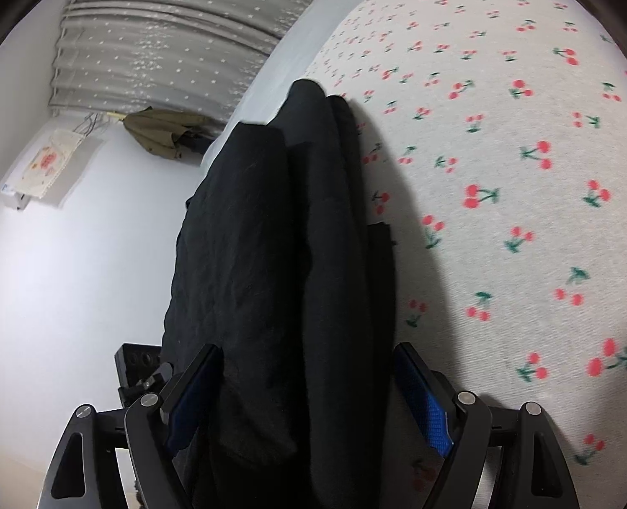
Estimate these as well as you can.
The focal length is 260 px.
Between pixel x=260, y=348 and pixel x=406, y=130, the lens is nearest to pixel x=260, y=348.
Of the two, pixel x=126, y=101 and pixel x=337, y=363, the farther is pixel x=126, y=101.
From the look of it, pixel x=517, y=327 is 2.7 inches from the camera.
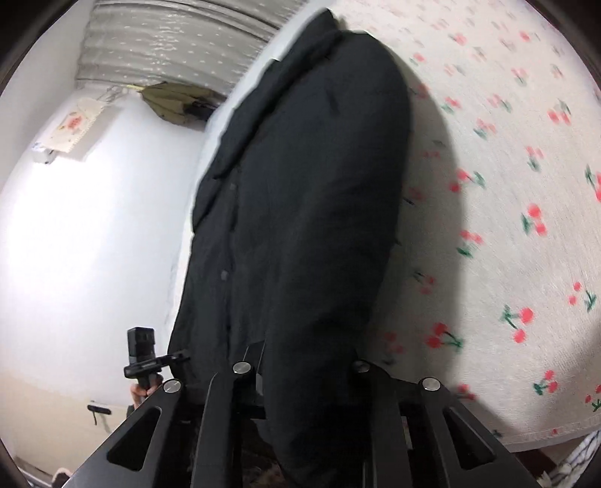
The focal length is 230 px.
Between pixel x=344, y=324 and pixel x=409, y=372, the lens is nearest to pixel x=344, y=324.
Of the two, pixel x=400, y=281 and pixel x=158, y=187, the farther is pixel x=158, y=187.
From the look of it, pixel x=153, y=227 is 61.1 inches from the camera.
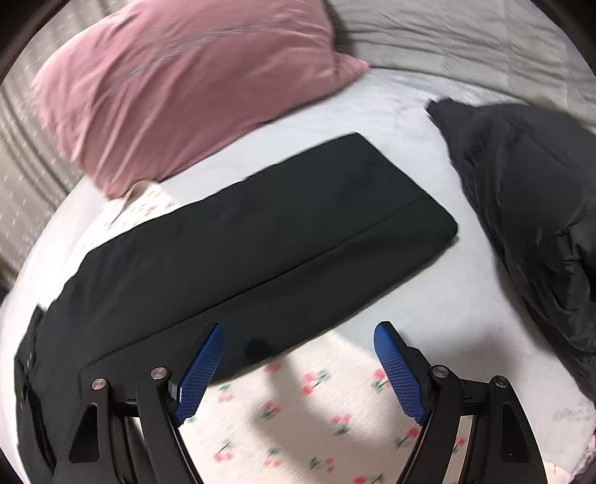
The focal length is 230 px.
Between pixel x=356, y=373 and pixel x=330, y=281, the lens is nearest to pixel x=356, y=373.
Of the two, pixel x=328, y=121 and pixel x=363, y=275, the farther is pixel x=328, y=121.
From the look of it, pixel x=252, y=405 is 4.6 inches from the camera.
